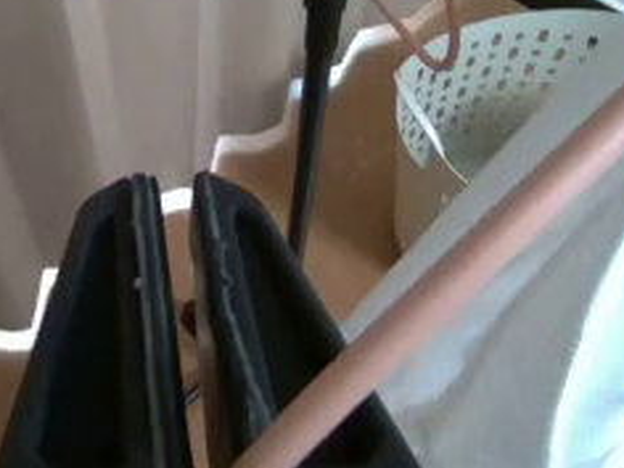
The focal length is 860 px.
The spot at pixel (173, 1) is how far from the camera? A rough figure will do.
Looking through the camera, the spot at pixel (173, 1) is about 102 centimetres away.
Can you tell if the spot at pixel (43, 40) is closer to the camera than the spot at pixel (220, 67)? (yes/no)
yes
What's the 3D distance the spot at pixel (220, 67) to the spot at pixel (43, 40)? A rough figure will do.
As the crow flies, the spot at pixel (220, 67) to the spot at pixel (43, 40) is 33 centimetres.
Not the pixel distance, the real one: how far is the spot at pixel (384, 186) from the spot at pixel (48, 67)? A rough figure will do.
Straight-line distance, the spot at pixel (384, 186) to the spot at pixel (48, 67): 75 centimetres.
Compute the norm of the vector from the spot at pixel (75, 35) to the spot at pixel (212, 144). A rough figure will do.
The actual distance between the spot at pixel (75, 35) and the spot at pixel (212, 144) is close to 41 centimetres.
Depth reading at the spot at pixel (212, 144)? A rough figure will do.
The camera sees the spot at pixel (212, 144) at a depth of 133 centimetres.
How far is the spot at pixel (75, 35) from where the picture was taken? A rough figure will do.
Looking through the camera, the spot at pixel (75, 35) is about 94 centimetres away.
Of the spot at pixel (48, 67) and the spot at pixel (384, 186), which lies nearer to the camera?
Comparing the spot at pixel (48, 67) with the spot at pixel (384, 186), the nearer to the camera is the spot at pixel (48, 67).
